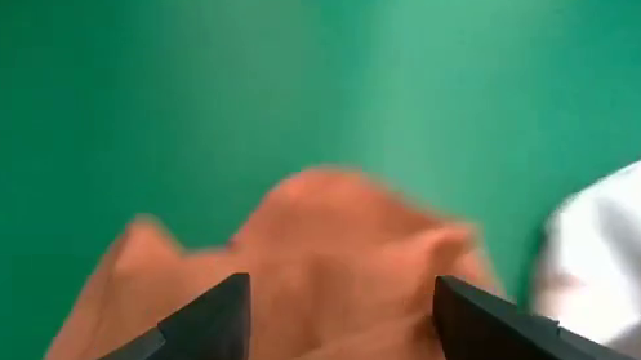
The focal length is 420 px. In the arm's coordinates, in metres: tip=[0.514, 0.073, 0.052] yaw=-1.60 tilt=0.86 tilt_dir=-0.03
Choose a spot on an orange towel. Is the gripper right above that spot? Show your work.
Orange towel: pixel (326, 276)
Going straight down, the gripper lands at: (346, 292)
Offset right in the picture: about -0.005 m
Offset up in the picture: about 0.005 m
Picture right, in the arm's axes = (cos(yaw), sin(yaw)) = (cos(-1.60), sin(-1.60)) = (-0.029, -1.000)
Picture up, in the arm's axes = (-sin(yaw), cos(yaw)) = (1.000, -0.029)
Move = offset right * picture right + offset up * picture up = -0.005 * (-0.029, -1.000) + 0.005 * (1.000, -0.029) = (0.005, 0.005) m
Target = tip + move = (0.514, 0.073) + (0.005, 0.005) = (0.519, 0.078) m
Distance to move = sqrt(0.005^2 + 0.005^2) = 0.007 m
Lined up (within 0.02 m)? 0.007 < 0.02, so yes
